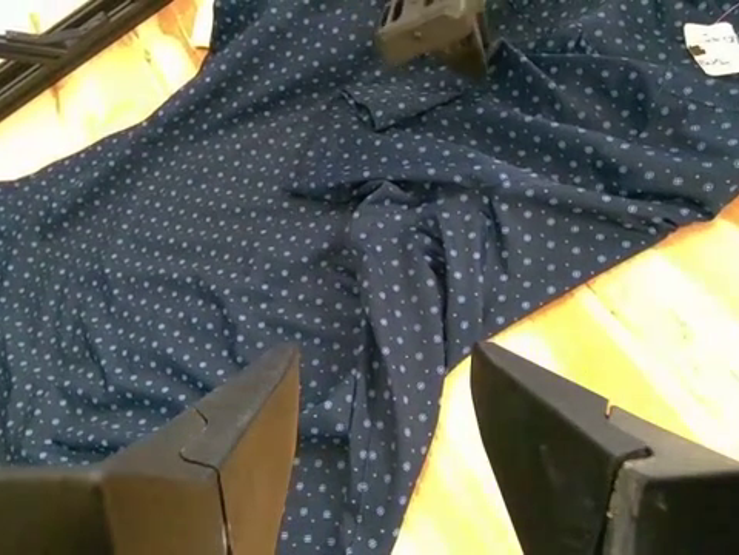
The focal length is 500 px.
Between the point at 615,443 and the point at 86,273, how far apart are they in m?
0.472

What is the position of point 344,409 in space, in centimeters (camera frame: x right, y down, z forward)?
(-1.6, 8.3, 31.4)

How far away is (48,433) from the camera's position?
1.206 feet

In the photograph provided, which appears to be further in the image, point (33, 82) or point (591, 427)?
point (33, 82)

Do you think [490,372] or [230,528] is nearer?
[230,528]

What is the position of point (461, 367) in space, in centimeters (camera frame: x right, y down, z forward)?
(5.7, 5.7, 32.1)

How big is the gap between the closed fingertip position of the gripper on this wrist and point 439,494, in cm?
21.7

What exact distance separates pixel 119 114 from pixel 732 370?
575mm

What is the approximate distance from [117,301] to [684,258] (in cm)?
42.0

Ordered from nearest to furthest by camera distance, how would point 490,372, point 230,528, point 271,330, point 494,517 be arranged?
point 230,528
point 490,372
point 494,517
point 271,330

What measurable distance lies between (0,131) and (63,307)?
0.994 feet

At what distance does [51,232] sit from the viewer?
47.3 centimetres

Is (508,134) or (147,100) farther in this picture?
(147,100)

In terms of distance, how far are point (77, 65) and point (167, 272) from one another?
35.5 cm

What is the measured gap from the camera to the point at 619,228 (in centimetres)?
31.9

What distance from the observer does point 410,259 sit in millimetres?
347

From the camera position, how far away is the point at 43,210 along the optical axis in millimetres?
474

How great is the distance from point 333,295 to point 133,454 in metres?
0.302

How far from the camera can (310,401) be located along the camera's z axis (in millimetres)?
334

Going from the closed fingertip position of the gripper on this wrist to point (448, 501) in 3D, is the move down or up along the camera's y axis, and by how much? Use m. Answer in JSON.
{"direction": "down", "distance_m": 0.111}

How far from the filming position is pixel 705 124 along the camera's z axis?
323mm

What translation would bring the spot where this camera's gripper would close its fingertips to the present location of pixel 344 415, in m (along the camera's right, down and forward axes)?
(-0.021, 0.067, 0.203)

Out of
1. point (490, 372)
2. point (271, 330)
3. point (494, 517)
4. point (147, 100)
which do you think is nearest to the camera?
point (490, 372)

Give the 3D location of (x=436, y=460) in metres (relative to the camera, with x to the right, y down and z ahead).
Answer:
(0.040, 0.110, 0.302)

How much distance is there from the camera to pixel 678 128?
32.9 centimetres

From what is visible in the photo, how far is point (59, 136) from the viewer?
1.765ft

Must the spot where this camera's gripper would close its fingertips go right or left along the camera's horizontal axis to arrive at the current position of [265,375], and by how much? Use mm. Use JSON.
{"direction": "left", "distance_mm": 22}
